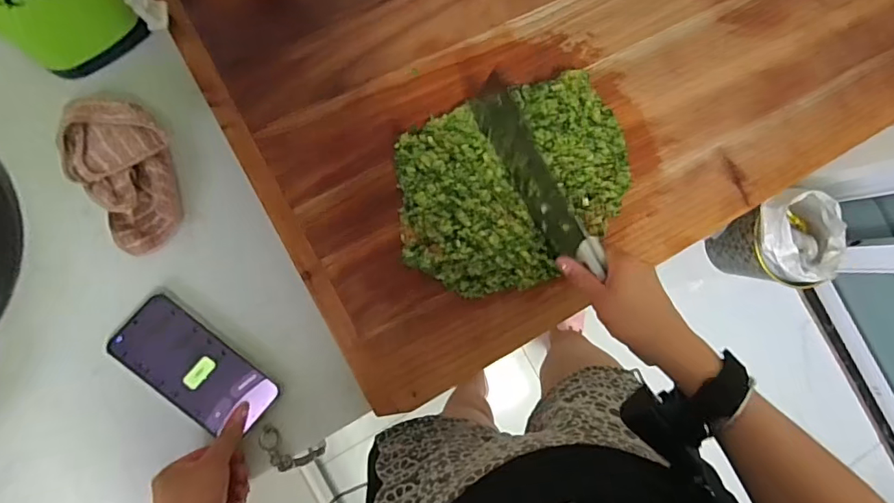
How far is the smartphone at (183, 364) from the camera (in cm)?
49.5
